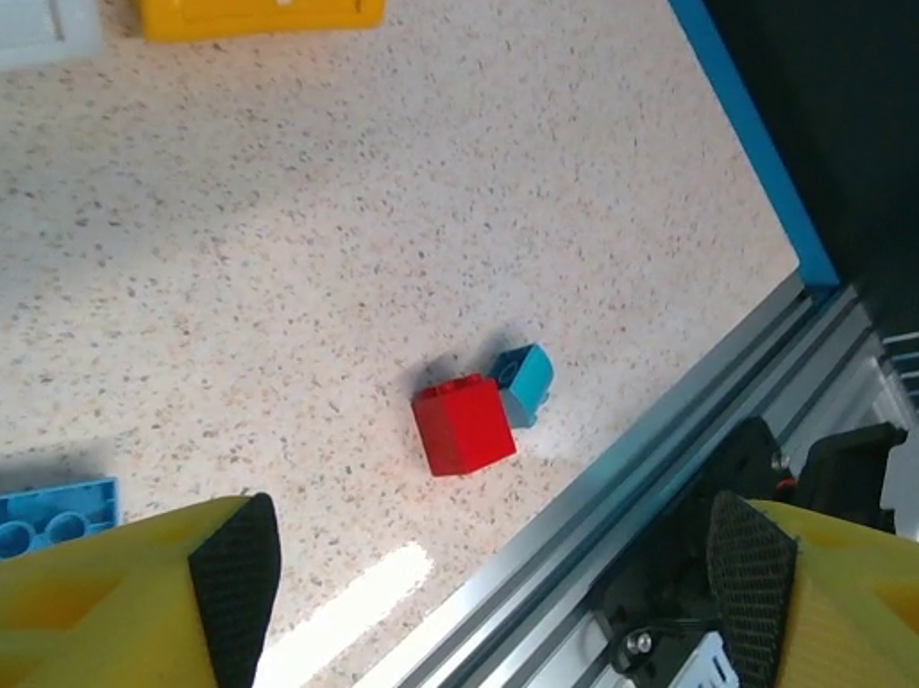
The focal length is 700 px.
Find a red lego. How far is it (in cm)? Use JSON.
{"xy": [463, 426], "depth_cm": 32.7}
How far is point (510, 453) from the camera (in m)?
0.34
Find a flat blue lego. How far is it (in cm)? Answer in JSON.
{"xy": [13, 524], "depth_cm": 23.0}
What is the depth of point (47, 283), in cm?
27.2
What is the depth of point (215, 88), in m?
0.33
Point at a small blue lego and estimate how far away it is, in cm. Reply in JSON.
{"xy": [524, 379], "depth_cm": 35.6}
